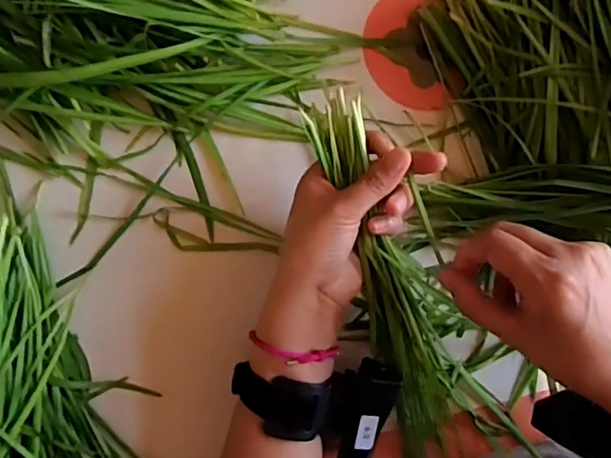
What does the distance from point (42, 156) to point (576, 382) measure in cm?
38.2

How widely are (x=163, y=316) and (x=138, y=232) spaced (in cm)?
6.4

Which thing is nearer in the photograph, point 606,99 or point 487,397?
point 606,99

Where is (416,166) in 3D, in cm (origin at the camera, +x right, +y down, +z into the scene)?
(6.7, -3.7, 31.6)

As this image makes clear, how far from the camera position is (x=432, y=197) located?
374 mm

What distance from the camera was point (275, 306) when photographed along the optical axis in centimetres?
31.2

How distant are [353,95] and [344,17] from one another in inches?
4.94

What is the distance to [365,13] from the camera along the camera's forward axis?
1.355 ft

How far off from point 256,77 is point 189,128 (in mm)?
62

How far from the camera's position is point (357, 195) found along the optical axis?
1.006 feet

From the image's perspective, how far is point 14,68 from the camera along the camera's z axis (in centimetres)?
37.6

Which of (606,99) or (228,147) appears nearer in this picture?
(606,99)

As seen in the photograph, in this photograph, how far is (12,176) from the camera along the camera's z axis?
391 mm

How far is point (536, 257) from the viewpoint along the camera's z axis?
25.9 cm

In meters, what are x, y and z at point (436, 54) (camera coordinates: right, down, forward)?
(0.100, -0.133, 0.403)

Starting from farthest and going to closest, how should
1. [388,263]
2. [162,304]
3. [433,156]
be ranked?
[162,304] > [388,263] > [433,156]

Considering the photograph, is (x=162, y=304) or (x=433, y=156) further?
(x=162, y=304)

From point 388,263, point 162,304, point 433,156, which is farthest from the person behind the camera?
point 162,304

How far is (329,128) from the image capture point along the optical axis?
0.323 metres

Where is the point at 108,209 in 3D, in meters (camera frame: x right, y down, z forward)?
(-0.143, -0.013, 0.392)

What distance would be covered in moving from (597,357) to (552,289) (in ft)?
0.151

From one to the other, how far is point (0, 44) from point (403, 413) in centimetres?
37.7

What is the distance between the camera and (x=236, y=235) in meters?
0.391
